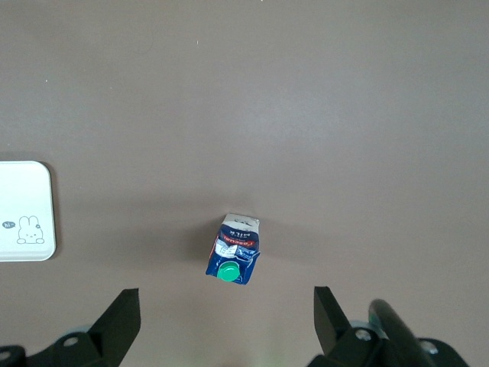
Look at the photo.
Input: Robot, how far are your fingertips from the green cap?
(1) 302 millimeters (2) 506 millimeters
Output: 1
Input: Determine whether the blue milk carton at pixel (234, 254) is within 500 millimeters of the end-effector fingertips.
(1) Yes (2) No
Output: 1
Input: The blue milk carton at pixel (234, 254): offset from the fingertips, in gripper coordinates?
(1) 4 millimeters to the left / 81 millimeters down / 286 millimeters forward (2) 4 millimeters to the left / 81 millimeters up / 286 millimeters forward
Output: 1
